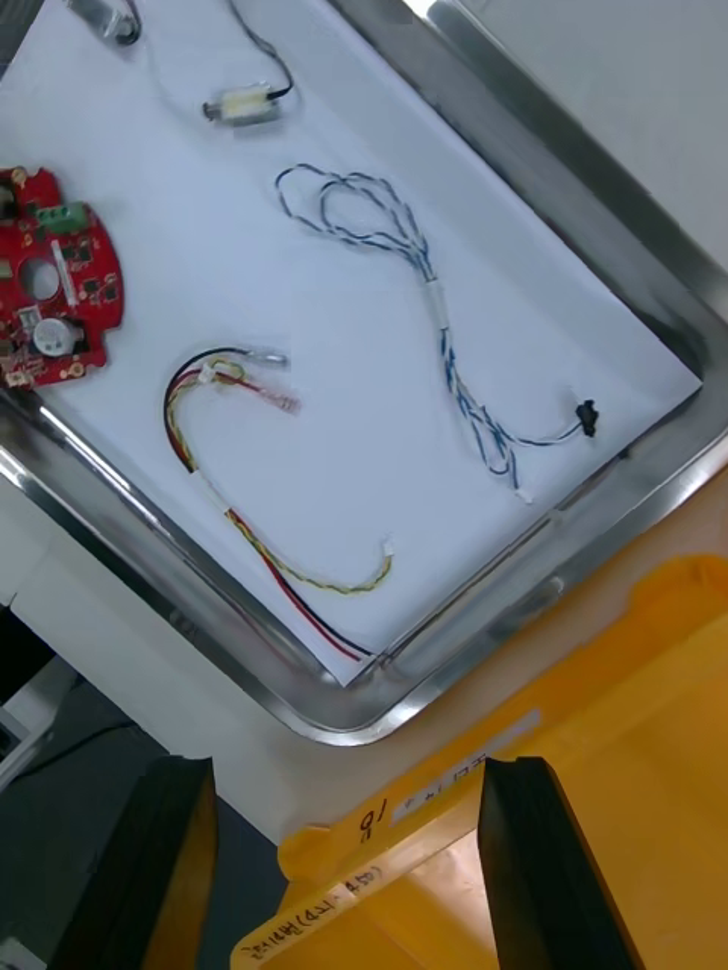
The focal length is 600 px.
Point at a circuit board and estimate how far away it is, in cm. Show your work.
Location: (59, 281)
Edges: (62, 193), (62, 381)
Apparent span = 381 - 193 = 188 px
Actual span: about 8.2 cm
Depth = focal length * actual span / apparent span = 600 * 8.2 / 188 = 26.2 cm
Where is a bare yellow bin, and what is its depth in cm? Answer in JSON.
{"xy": [674, 746], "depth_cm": 28.3}
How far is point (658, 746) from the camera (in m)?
0.28
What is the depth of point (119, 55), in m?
0.24
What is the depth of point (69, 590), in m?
0.32
